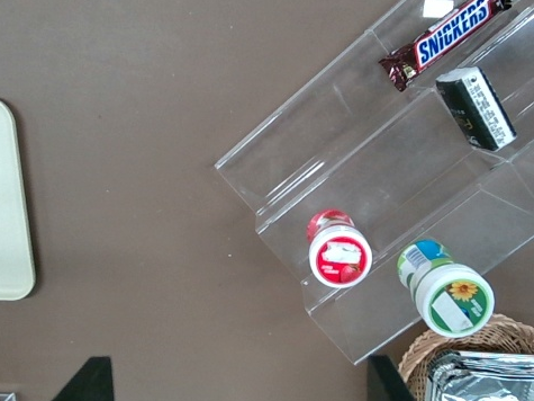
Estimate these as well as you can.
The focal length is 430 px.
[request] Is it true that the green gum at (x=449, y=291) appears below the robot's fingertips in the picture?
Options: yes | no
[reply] no
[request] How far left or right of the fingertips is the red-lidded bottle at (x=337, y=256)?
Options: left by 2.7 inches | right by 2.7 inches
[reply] right by 2.7 inches
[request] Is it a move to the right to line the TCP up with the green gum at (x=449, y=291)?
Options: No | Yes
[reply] Yes
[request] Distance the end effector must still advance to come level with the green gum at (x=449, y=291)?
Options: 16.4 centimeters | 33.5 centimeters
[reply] 16.4 centimeters
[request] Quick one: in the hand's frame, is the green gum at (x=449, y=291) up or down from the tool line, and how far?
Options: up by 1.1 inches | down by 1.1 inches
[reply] down by 1.1 inches
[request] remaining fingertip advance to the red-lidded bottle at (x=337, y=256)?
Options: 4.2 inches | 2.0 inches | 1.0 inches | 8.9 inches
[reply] 8.9 inches
